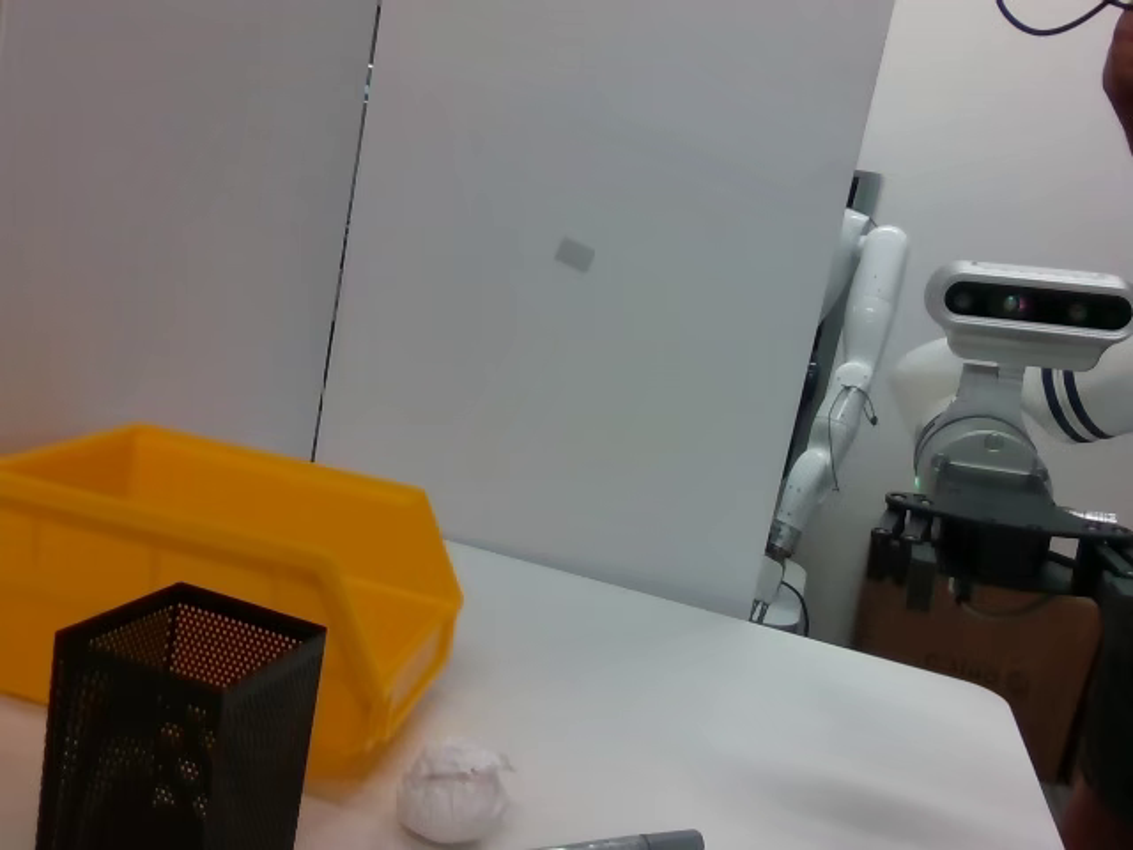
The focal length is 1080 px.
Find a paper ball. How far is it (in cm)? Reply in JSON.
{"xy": [455, 788], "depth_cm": 48.4}
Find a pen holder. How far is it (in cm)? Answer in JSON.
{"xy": [177, 726], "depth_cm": 37.4}
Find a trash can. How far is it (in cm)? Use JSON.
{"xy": [213, 549], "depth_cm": 50.2}
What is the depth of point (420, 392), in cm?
93.7
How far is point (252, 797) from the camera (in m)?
0.40
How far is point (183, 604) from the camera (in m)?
0.45
